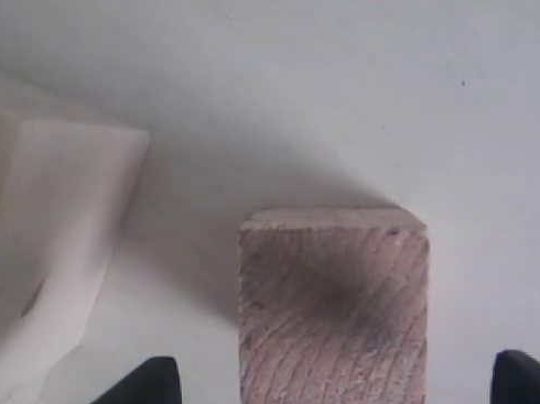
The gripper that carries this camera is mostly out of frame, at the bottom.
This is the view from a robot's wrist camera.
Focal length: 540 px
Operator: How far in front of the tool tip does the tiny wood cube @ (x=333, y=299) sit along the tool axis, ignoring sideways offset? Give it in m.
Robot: 0.026 m
